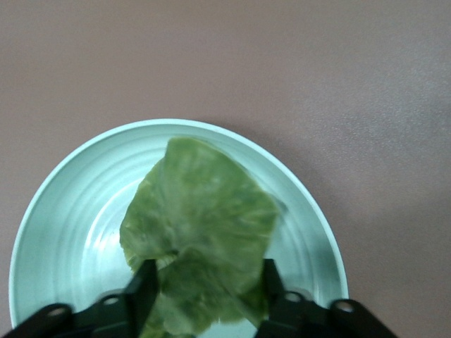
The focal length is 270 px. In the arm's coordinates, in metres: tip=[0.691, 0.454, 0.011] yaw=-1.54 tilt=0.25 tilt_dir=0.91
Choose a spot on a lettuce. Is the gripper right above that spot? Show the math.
Lettuce: pixel (200, 233)
Spot straight below the gripper: (209, 269)
Error right in the picture: about 0.000 m
Error up in the picture: about 0.024 m
Picture right, in the arm's axes = (cos(yaw), sin(yaw)) = (cos(-1.54), sin(-1.54)) = (0.031, -1.000)
Picture up, in the arm's axes = (-sin(yaw), cos(yaw)) = (1.000, 0.031)
Move = error right * picture right + error up * picture up = 0.000 * (0.031, -1.000) + 0.024 * (1.000, 0.031) = (0.024, 0.001) m
New position = tip + move = (0.691, 0.454) + (0.024, 0.001) = (0.715, 0.455) m
Length of the move = sqrt(0.024^2 + 0.001^2) = 0.024 m
Lined up (within 0.02 m)? 0.024 >= 0.02, so no
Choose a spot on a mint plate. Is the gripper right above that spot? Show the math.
Mint plate: pixel (63, 218)
Spot straight below the gripper: (209, 269)
Error right in the picture: about -0.096 m
Error up in the picture: about 0.030 m
Picture right, in the arm's axes = (cos(yaw), sin(yaw)) = (cos(-1.54), sin(-1.54)) = (0.031, -1.000)
Picture up, in the arm's axes = (-sin(yaw), cos(yaw)) = (1.000, 0.031)
Move = error right * picture right + error up * picture up = -0.096 * (0.031, -1.000) + 0.030 * (1.000, 0.031) = (0.027, 0.097) m
New position = tip + move = (0.691, 0.454) + (0.027, 0.097) = (0.718, 0.551) m
Length of the move = sqrt(0.027^2 + 0.097^2) = 0.101 m
Lined up (within 0.02 m)? 0.101 >= 0.02, so no
